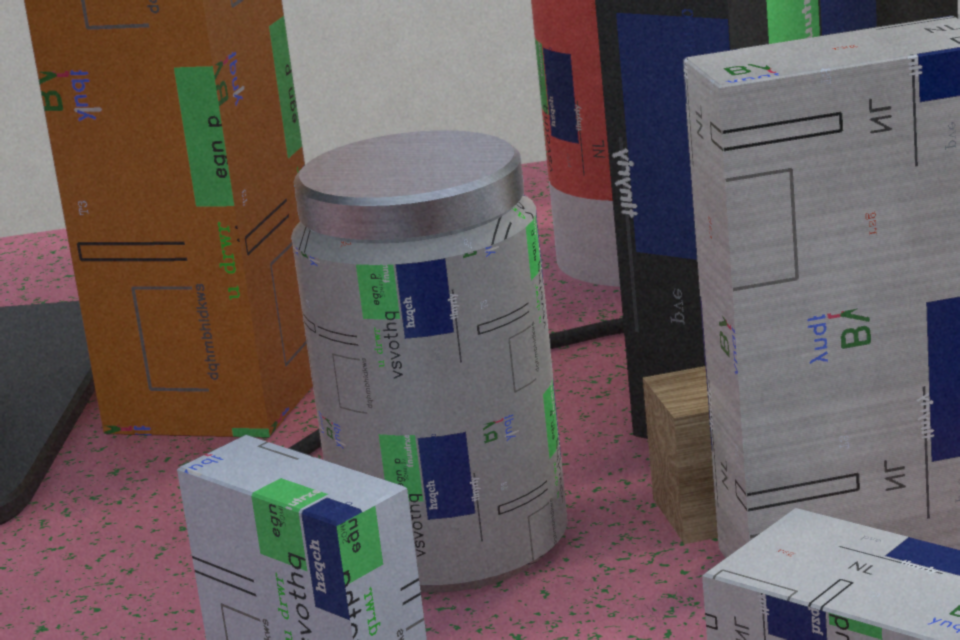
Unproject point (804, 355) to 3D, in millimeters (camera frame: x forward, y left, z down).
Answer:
(658, -98, 11)

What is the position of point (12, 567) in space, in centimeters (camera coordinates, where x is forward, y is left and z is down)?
(76.2, 16.4, 8.7)

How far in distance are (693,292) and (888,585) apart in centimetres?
19.1

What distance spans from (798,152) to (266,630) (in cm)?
20.8

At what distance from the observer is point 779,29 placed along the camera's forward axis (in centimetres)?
75.0

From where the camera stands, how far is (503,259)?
0.675m

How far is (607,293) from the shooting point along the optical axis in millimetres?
951

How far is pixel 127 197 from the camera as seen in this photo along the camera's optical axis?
0.819m

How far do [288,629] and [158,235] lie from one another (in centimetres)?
24.8

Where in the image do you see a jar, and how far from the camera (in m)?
(435, 344), 0.673 m

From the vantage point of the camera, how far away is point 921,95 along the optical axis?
637 mm

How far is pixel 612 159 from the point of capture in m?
0.768

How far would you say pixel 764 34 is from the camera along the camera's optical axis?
741 mm

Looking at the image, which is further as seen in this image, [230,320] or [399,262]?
[230,320]

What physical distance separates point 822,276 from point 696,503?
10.6cm

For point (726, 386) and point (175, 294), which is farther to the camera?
point (175, 294)

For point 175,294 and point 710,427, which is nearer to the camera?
point 710,427

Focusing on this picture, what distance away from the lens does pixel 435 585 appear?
704 mm
